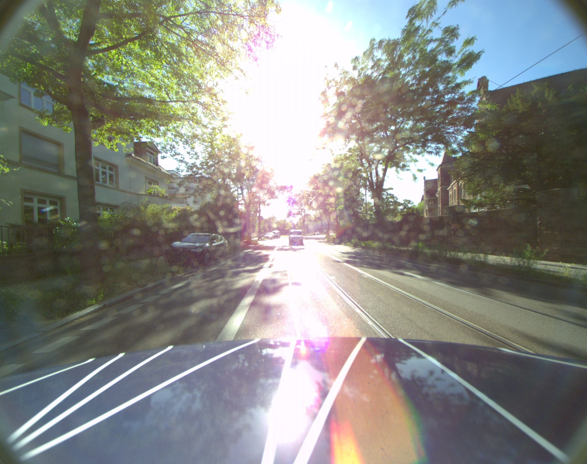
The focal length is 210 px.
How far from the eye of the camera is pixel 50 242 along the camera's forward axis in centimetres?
725

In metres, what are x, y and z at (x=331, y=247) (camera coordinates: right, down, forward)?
(3.76, 1.36, 20.85)

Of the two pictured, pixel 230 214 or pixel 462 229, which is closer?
pixel 462 229

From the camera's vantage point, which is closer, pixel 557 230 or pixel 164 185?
pixel 557 230

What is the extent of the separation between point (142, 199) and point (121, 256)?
1130 cm

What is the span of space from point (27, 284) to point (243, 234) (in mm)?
33371

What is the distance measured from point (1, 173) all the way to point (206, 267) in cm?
1032

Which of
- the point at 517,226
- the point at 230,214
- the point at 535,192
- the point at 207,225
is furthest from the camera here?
the point at 230,214

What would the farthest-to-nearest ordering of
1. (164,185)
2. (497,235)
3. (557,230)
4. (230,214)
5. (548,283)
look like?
(230,214), (164,185), (497,235), (557,230), (548,283)

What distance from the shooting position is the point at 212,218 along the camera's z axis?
87.3 ft

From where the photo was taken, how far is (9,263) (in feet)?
20.1

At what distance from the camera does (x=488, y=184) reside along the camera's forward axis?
560 inches

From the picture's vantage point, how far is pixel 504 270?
6703 mm

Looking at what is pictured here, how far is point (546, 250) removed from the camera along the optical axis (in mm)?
8111

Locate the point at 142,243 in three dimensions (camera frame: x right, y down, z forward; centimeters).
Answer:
(-943, 55, 1275)

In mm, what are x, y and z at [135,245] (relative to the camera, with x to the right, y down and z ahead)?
(-9503, 643, 12321)

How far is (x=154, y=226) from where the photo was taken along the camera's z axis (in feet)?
44.9

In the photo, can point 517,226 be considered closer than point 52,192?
Yes

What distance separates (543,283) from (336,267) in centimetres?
628

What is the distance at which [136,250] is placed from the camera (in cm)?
1137

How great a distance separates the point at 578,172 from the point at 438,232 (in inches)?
287

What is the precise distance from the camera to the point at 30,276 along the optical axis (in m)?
6.65

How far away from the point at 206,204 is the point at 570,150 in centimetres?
3142
